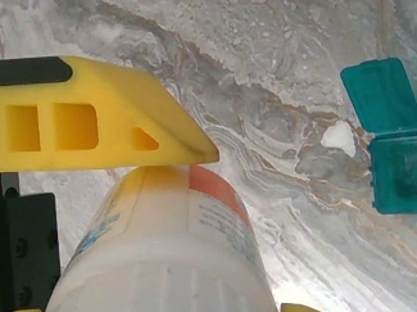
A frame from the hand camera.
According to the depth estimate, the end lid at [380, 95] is 232 millimeters from the camera.
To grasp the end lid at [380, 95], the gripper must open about 27 millimeters.
